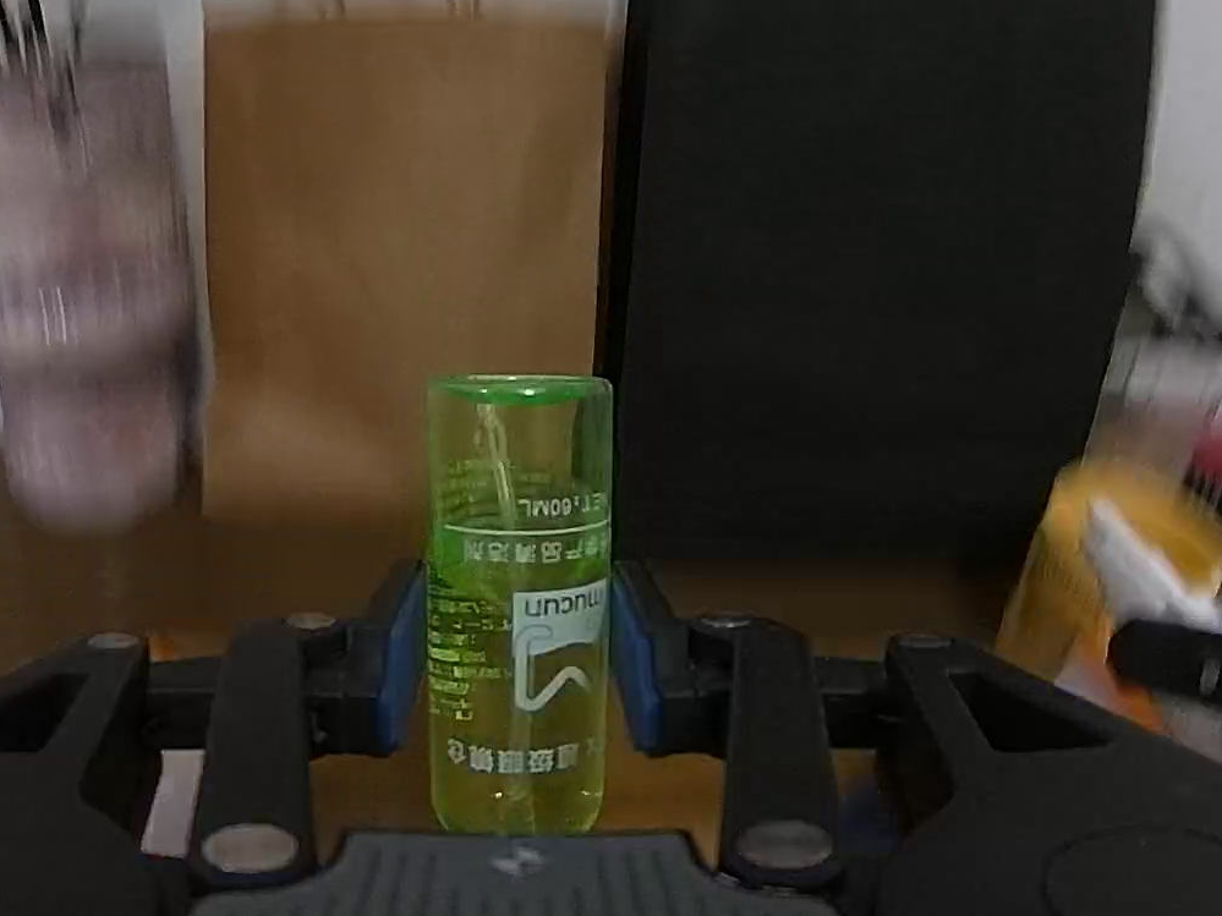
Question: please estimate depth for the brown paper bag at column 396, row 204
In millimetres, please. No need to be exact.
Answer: 429 mm

